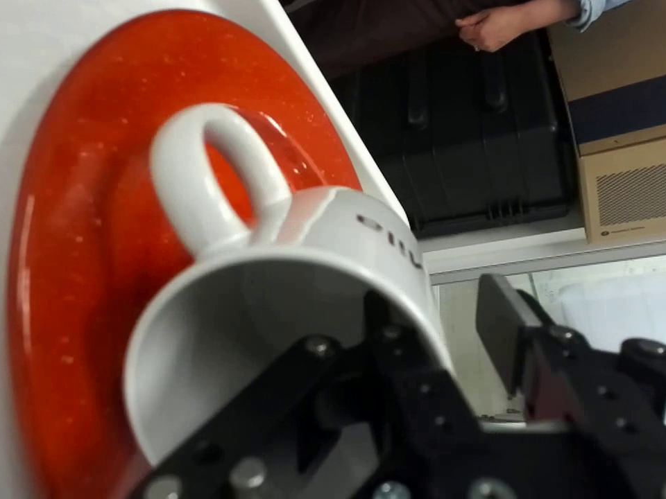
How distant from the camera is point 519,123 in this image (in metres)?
1.25

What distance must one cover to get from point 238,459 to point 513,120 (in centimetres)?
131.9

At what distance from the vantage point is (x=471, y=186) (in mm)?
1400

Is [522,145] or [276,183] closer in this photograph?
[276,183]

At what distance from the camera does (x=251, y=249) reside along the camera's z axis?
0.12 meters

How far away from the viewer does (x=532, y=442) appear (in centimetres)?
9.2

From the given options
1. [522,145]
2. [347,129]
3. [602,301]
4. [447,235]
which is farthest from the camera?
[602,301]

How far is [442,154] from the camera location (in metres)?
1.31

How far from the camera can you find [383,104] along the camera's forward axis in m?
1.45

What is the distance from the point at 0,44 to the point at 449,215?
144.2 cm

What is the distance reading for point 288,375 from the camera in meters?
0.11

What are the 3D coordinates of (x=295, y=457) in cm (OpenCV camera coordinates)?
(-0.7, 4.2, 10.4)

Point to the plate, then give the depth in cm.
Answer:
(74, 229), 13.6 cm

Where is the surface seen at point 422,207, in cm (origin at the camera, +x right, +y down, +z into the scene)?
(26.5, -12.5, 150.0)

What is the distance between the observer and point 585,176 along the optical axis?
1.21 meters

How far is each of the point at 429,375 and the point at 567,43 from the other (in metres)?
1.53

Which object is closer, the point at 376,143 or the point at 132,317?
the point at 132,317
